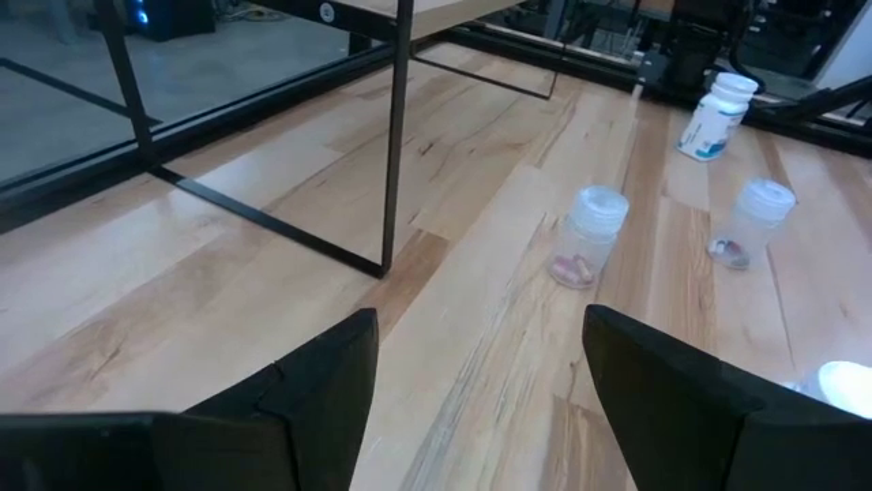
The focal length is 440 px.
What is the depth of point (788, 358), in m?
0.27
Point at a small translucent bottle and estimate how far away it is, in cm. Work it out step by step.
Location: (592, 224)
Edge pixels: (564, 284), (609, 188)
Apparent size = sqrt((609 - 564)^2 + (284 - 188)^2) = 106 px
Physical size ≈ 6.8 cm
Distance = focal length * physical size / apparent size = 440 * 6.8 / 106 = 28.2 cm
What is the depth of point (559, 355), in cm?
24.7
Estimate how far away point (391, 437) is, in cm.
19.7
